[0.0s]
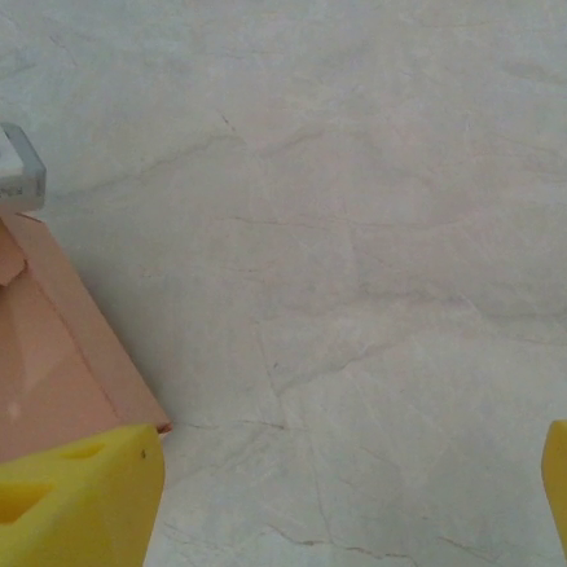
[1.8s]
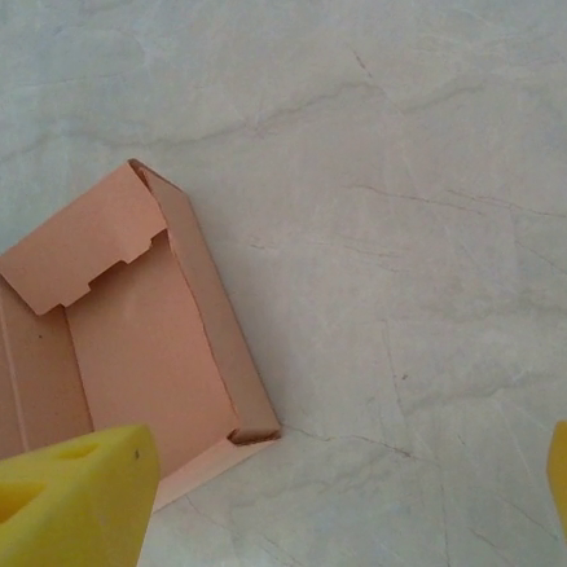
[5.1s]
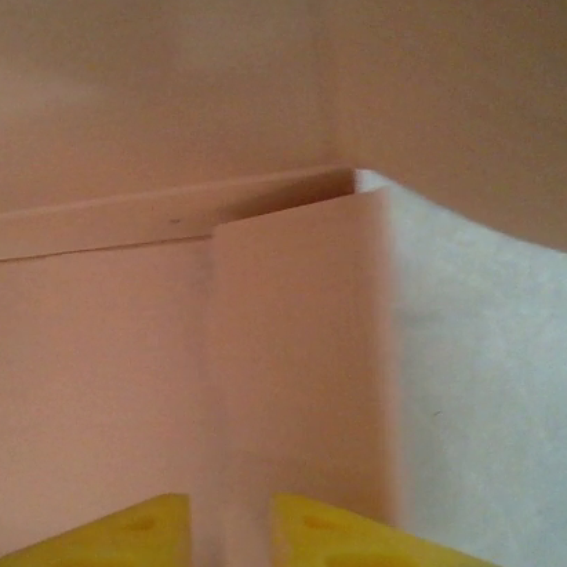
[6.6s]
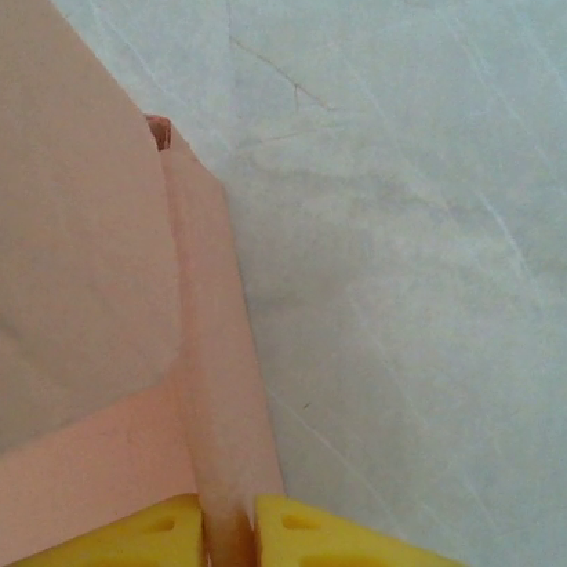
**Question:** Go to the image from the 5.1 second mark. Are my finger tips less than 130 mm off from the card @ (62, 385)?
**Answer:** Yes.

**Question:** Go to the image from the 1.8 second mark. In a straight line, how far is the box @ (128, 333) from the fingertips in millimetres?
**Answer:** 224 mm.

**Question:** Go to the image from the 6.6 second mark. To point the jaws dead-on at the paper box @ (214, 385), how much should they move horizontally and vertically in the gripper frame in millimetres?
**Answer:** 3 mm left, 21 mm up.

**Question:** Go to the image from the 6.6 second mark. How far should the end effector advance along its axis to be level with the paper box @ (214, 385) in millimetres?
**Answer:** 10 mm.

